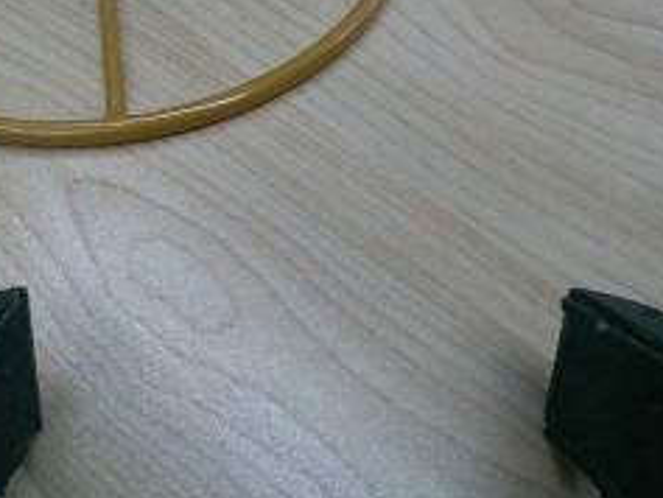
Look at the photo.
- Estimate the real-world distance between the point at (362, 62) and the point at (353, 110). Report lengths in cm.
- 1.5 cm
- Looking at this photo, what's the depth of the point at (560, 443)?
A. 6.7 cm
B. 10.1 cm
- B.
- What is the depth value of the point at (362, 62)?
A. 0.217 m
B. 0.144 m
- B.
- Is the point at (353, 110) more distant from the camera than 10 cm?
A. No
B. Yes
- B.
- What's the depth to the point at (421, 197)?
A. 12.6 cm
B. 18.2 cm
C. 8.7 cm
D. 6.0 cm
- A.
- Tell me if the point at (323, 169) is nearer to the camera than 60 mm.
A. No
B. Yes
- A.
